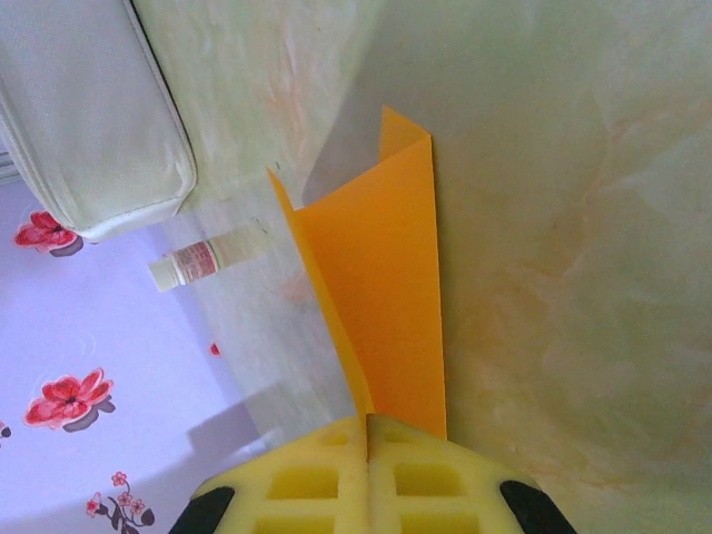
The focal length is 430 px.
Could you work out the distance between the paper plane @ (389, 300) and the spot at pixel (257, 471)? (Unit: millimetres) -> 58 millimetres
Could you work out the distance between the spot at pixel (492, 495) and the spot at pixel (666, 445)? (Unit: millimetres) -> 37 millimetres
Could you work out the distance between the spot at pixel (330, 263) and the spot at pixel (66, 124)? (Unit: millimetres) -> 221 millimetres
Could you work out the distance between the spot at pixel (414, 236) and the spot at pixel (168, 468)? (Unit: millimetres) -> 735 millimetres
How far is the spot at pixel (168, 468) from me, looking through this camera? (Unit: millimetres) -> 682 millimetres
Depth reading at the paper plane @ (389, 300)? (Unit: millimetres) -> 116 millimetres
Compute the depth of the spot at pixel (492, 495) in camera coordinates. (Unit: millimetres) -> 60 millimetres
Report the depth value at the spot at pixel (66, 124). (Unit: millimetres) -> 249 millimetres
